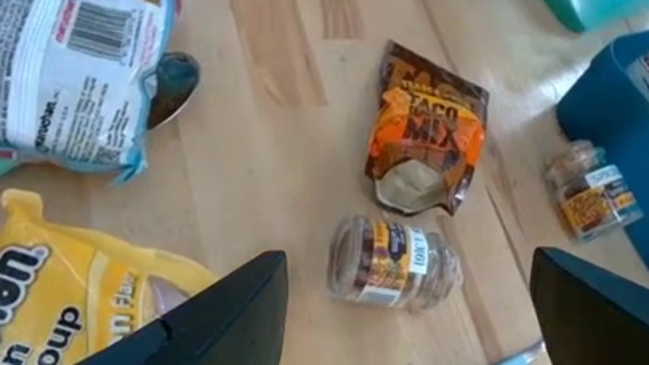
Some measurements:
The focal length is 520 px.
Q1. If the orange snack packet located at [423, 141] and the yellow ramen packet located at [23, 314] were packed into a tray keeping their left-to-right order from the photo, which end would the orange snack packet located at [423, 141] go in, left or right?
A1. Right

Q2. Numbering the items starting from the image's left edge, which gets number 1, the orange snack packet located at [423, 141] or the yellow ramen packet located at [23, 314]?
A2. The yellow ramen packet

Q3. Which would a lidar pulse from the camera bounce back from sooner: the yellow ramen packet located at [23, 314] or the orange snack packet located at [423, 141]?
A3. The yellow ramen packet

